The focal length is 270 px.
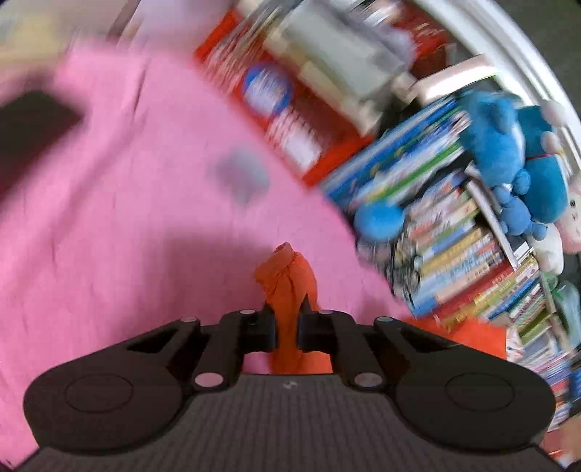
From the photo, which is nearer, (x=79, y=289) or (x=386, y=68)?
(x=79, y=289)

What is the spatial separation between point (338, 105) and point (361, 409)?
0.323 meters

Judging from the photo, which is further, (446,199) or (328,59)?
(446,199)

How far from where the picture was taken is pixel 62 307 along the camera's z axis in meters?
0.099

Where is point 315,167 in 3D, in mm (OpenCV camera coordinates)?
(38, -104, 407)

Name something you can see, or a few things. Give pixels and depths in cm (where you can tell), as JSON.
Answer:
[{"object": "orange jacket", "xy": [286, 283]}, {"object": "pink sheet", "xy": [127, 200], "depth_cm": 16.9}, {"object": "red box", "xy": [275, 105], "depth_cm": 40.0}]

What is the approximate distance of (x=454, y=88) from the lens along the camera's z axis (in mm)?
301

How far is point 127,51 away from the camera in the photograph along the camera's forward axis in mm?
263

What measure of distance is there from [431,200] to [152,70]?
0.467m

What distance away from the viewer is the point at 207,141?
29.5 cm

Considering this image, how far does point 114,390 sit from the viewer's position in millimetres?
46

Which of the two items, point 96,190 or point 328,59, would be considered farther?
point 328,59

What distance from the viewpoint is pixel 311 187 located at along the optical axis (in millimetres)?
419

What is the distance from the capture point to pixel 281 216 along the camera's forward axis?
32.6 cm

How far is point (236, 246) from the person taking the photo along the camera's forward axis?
0.769 ft

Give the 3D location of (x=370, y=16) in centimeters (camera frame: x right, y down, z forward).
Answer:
(11.0, -29.9, 26.9)

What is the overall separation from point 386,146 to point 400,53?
0.471 feet

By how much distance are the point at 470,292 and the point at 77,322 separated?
554 mm
